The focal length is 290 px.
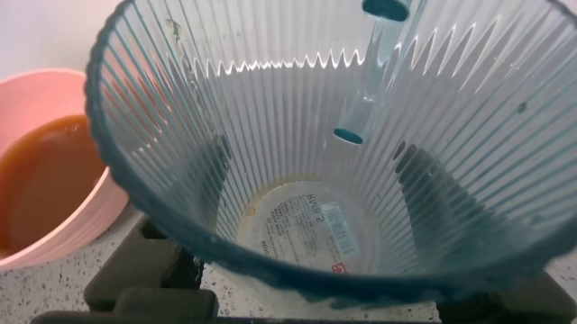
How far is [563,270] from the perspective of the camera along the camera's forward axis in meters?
0.20

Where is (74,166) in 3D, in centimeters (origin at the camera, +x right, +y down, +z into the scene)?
(-17.7, 0.1, 24.2)

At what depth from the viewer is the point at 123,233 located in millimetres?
234

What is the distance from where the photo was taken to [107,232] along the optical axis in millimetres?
235

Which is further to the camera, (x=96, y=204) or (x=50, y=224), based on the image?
(x=50, y=224)

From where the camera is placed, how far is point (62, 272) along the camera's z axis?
0.22 metres

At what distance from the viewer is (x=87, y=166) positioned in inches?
9.56

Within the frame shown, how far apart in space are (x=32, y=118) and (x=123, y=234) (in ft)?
0.38

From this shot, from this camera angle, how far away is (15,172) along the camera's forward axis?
22.8 cm

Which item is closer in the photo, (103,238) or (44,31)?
(103,238)

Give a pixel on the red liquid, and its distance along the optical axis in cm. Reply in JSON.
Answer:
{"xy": [41, 180], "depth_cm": 23.7}

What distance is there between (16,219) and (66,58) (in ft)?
0.48

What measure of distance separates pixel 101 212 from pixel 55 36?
0.597 feet

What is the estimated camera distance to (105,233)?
0.771 ft

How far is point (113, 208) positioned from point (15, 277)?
10.9cm

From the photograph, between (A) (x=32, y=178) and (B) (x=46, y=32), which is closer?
(A) (x=32, y=178)

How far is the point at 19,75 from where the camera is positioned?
211 millimetres

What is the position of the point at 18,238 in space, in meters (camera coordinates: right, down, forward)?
(-0.197, 0.054, 0.213)
